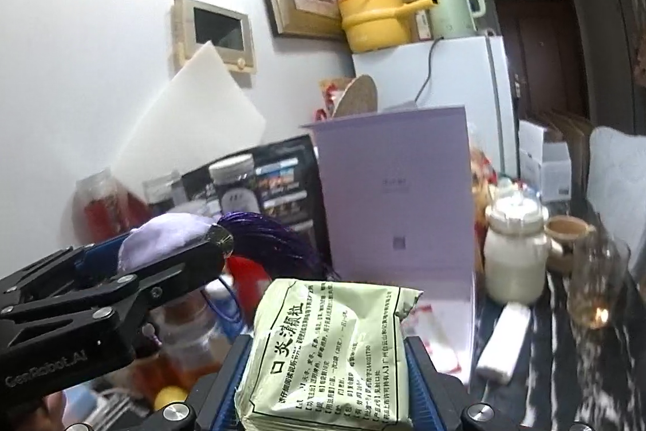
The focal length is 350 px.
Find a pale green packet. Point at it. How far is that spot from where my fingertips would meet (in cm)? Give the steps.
Where the fingertips would meet: pixel (332, 347), depth ≈ 12.9 cm
Pale green packet: pixel (325, 383), depth ≈ 9.5 cm
Forward = object depth - fingertip depth = 9.5 - 12.9 = -3.4 cm
Right of the fingertips ≈ -0.2 cm
Down from the fingertips ≈ 0.1 cm
Distance = √(forward² + right² + down²) = √((-3.4)² + (-0.2)² + 0.1²) = 3.4 cm
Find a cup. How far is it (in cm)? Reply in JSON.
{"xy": [601, 255], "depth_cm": 35.3}
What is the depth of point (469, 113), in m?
0.997
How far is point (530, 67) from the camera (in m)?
2.931
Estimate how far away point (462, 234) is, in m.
0.473
